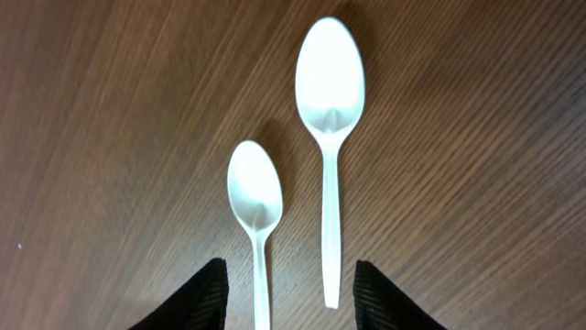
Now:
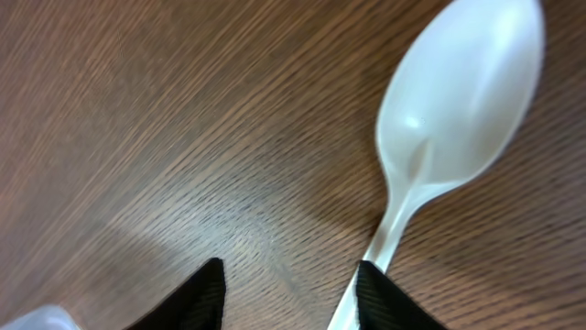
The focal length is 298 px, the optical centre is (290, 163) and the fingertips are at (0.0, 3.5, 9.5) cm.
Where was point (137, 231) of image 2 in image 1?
[141, 297]
